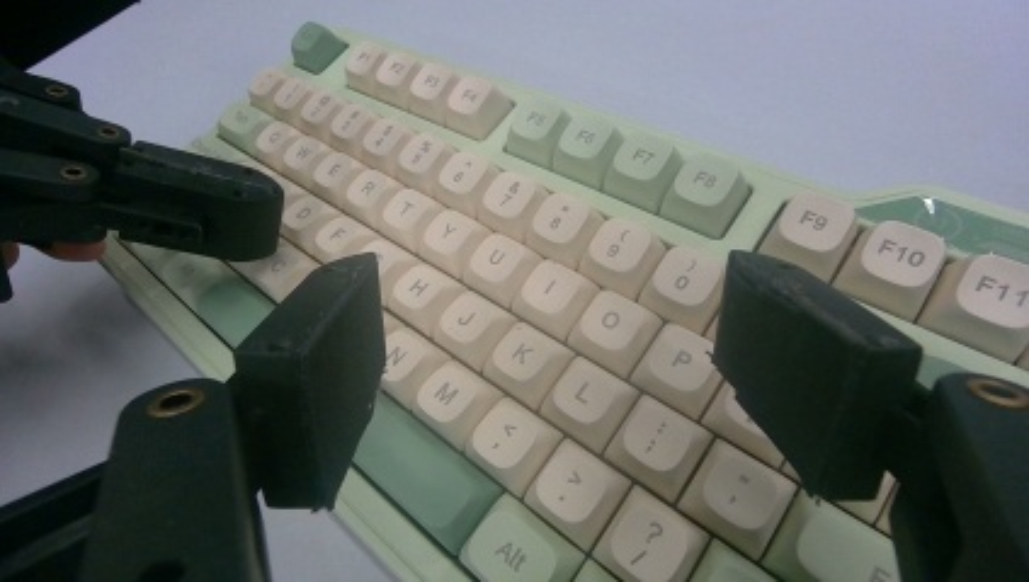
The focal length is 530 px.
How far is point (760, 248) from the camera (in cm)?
13.4
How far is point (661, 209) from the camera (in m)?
0.146
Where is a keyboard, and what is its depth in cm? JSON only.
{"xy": [566, 459], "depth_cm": 11.6}
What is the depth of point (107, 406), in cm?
18.5
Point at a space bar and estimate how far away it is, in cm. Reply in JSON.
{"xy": [418, 471], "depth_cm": 12.4}
